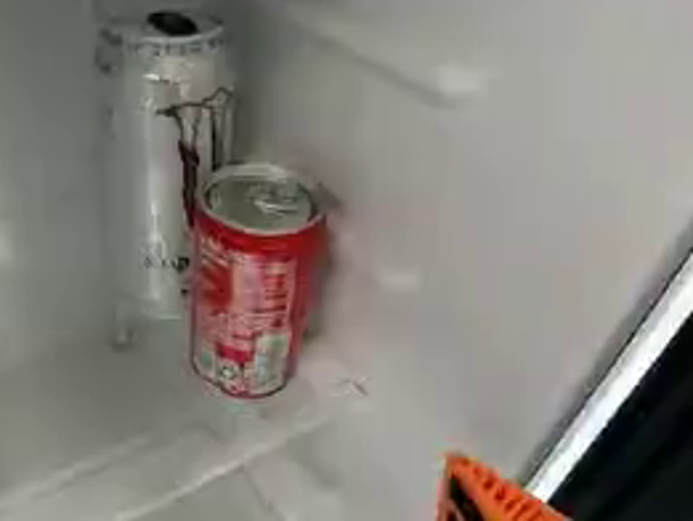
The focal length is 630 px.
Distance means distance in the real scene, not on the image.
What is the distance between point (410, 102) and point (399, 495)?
0.663 feet

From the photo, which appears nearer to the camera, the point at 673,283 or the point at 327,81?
the point at 673,283

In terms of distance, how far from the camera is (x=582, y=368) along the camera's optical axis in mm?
244

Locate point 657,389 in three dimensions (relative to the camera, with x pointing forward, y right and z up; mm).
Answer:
(242, 101, -45)

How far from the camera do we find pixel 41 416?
451 millimetres

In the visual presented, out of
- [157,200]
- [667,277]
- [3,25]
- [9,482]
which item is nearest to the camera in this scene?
[667,277]

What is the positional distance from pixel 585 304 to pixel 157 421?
0.347 m

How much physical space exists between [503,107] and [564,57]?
0.024 metres

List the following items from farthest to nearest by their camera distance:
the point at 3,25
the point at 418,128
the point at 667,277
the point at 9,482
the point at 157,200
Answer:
the point at 9,482
the point at 3,25
the point at 157,200
the point at 418,128
the point at 667,277

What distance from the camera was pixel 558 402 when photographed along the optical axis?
0.255 metres

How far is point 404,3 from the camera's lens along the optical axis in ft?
0.806

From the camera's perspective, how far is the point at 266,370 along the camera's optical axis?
30.0cm

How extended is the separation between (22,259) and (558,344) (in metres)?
0.361

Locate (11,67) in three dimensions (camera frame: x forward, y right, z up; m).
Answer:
(0.372, -0.205, 0.121)

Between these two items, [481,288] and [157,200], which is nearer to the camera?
[481,288]

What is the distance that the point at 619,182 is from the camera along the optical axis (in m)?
0.214

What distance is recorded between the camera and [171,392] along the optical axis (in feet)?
1.640

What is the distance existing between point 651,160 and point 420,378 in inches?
5.26

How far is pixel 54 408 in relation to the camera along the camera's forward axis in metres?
0.460

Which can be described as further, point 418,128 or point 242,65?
point 242,65

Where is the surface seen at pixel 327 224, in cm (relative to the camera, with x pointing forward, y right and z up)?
(31.0, -1.0, 1.6)

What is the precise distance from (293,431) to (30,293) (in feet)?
0.875

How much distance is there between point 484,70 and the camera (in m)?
0.232
